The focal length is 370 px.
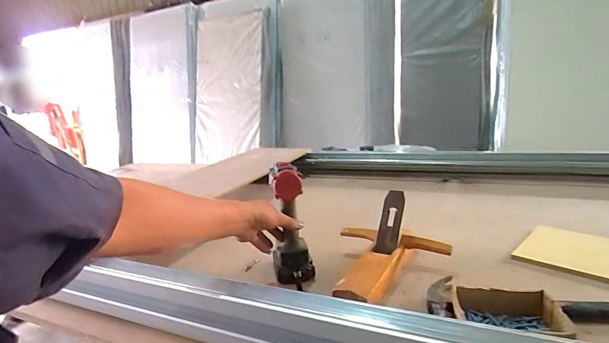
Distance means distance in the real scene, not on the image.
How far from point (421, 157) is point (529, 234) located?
0.58 metres

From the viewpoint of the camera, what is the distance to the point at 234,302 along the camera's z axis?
1.604 feet

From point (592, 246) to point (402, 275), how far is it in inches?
15.33

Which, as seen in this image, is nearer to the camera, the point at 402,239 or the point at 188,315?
the point at 188,315

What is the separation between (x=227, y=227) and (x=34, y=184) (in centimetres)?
30.8

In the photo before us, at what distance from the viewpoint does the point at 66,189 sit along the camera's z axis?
288 mm

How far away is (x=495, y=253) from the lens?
29.93 inches

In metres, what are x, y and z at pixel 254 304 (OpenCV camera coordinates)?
(-0.066, 0.175, 0.481)

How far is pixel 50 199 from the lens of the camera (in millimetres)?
265

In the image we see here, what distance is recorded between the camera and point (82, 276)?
0.62 meters

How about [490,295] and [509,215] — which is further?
[509,215]

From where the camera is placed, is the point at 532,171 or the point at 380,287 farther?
the point at 532,171

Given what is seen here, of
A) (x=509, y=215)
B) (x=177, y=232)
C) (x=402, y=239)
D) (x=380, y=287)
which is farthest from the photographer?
(x=509, y=215)

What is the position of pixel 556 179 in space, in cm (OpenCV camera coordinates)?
(81.1, 2.8, 123.4)

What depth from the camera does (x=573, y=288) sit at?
2.103 ft

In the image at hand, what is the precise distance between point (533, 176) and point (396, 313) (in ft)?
3.42

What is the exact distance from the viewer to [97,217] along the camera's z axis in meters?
0.32

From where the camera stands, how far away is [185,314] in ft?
1.84

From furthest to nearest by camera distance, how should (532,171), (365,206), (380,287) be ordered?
1. (532,171)
2. (365,206)
3. (380,287)

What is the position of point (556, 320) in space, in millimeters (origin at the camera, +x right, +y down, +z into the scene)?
(342, 204, 513)

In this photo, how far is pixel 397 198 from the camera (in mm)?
784

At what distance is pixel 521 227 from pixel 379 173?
0.69 metres

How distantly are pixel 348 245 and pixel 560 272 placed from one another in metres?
0.40
